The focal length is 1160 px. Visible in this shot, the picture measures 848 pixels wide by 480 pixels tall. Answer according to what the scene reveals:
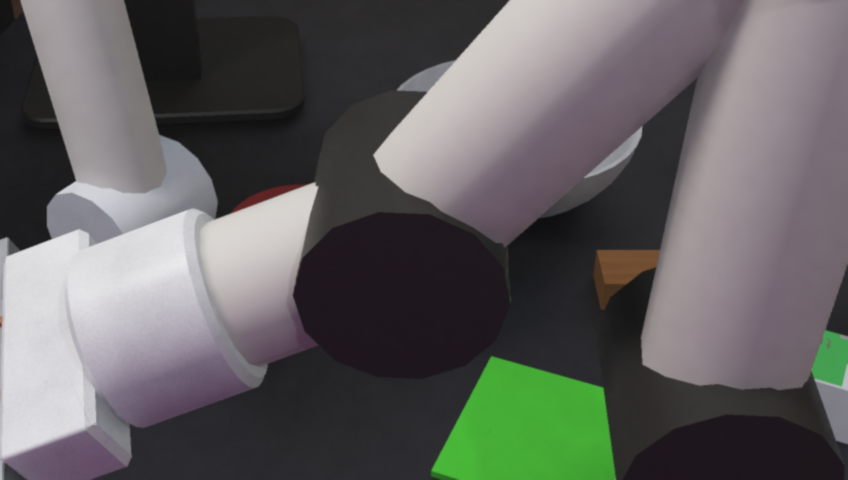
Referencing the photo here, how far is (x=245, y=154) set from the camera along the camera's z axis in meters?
0.869

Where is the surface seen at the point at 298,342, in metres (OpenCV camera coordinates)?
(-0.046, 0.037, 0.421)

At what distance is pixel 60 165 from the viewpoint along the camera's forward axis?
85.1cm

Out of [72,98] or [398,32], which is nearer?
[72,98]

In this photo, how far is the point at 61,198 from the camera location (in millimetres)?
591

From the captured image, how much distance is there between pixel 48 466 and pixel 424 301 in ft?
0.481

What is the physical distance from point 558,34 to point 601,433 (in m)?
0.355

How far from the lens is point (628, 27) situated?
31.9 centimetres

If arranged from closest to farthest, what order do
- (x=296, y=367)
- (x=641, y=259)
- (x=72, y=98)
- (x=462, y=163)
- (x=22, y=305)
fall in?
(x=462, y=163)
(x=22, y=305)
(x=72, y=98)
(x=296, y=367)
(x=641, y=259)

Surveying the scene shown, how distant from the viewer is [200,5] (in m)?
1.073

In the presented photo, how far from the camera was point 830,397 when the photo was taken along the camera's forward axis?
630 millimetres

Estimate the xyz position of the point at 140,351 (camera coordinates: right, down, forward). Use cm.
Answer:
(-9.9, 3.9, 40.4)

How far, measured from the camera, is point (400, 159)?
387mm

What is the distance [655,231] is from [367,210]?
0.458 m

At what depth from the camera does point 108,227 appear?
1.913 feet

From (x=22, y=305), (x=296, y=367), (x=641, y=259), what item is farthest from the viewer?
(x=641, y=259)

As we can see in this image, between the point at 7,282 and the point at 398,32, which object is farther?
the point at 398,32

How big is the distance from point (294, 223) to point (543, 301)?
0.352 metres

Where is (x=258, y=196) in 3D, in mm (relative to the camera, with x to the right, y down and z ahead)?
(-112, -29, 782)

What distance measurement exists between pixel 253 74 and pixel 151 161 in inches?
14.47

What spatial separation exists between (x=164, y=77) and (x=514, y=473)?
48.3 centimetres

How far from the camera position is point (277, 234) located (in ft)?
1.345

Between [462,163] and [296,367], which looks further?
[296,367]
